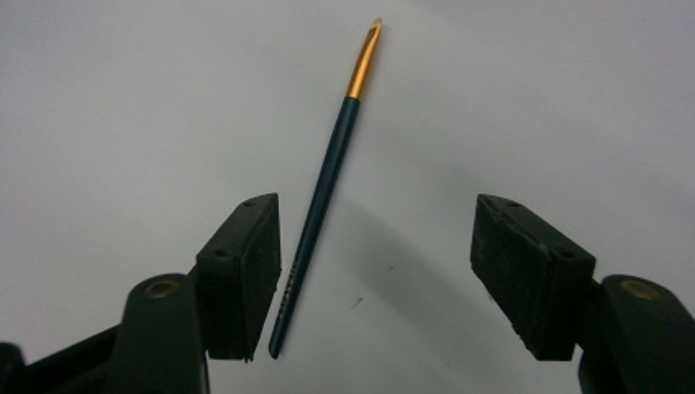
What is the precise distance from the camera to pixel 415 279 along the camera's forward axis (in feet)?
0.47

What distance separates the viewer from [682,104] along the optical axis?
14.8 centimetres

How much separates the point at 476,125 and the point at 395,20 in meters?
0.06

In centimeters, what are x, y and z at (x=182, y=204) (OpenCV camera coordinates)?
(-7.1, 0.3, 15.5)

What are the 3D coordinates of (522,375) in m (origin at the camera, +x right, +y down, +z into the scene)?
(0.066, 0.068, 0.134)

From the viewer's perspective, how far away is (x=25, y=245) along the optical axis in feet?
0.51

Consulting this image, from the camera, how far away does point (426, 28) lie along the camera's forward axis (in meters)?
0.16

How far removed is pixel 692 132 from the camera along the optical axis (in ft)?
0.48

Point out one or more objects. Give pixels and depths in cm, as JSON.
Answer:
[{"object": "paintbrush", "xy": [323, 201], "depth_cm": 14.7}]

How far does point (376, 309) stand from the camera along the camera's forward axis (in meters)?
0.14

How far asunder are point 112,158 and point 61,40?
69 mm

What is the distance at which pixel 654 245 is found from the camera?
13.9 centimetres

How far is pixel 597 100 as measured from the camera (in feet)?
0.49

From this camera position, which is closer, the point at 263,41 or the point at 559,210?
the point at 559,210

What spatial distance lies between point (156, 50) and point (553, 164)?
0.613 feet

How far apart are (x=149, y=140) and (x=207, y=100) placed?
0.103 ft

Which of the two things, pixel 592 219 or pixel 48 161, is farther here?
pixel 48 161
